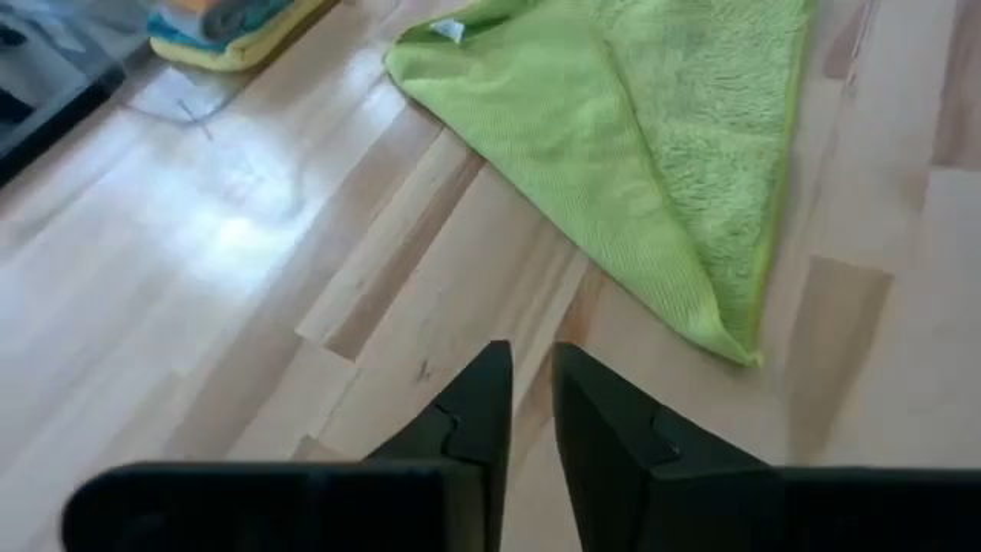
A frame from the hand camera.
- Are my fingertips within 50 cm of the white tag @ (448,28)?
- Yep.
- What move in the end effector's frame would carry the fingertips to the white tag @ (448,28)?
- Using the gripper's own axes, the move from the fingertips to the white tag @ (448,28) is 0.048 m left, 0.110 m up and 0.340 m forward.
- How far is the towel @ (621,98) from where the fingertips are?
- Distance from the claw tips to the towel @ (621,98) is estimated at 0.262 m.
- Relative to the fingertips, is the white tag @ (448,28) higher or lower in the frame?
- The white tag @ (448,28) is higher in the frame.
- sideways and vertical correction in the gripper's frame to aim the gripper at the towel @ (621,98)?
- To center the towel @ (621,98) on the tool axis, the gripper moves 0.071 m right and 0.057 m up.
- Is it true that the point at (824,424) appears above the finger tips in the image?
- Nope.
